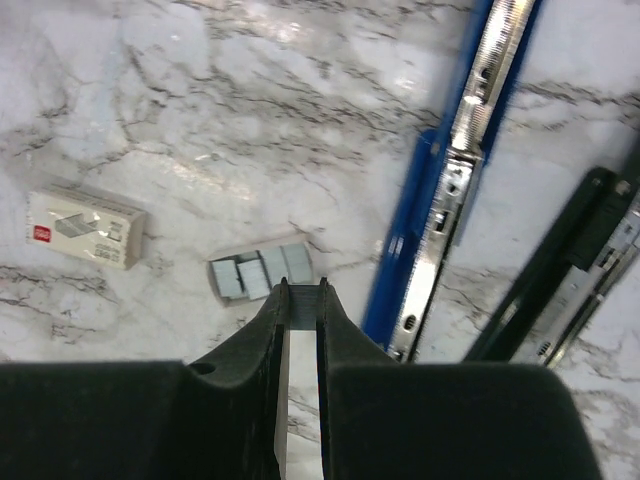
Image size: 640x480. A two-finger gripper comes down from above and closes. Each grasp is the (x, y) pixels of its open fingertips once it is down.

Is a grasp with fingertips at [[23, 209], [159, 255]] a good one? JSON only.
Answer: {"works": true}

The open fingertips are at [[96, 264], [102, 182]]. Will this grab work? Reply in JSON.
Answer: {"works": true}

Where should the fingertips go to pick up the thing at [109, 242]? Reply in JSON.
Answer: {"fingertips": [[89, 265], [97, 177]]}

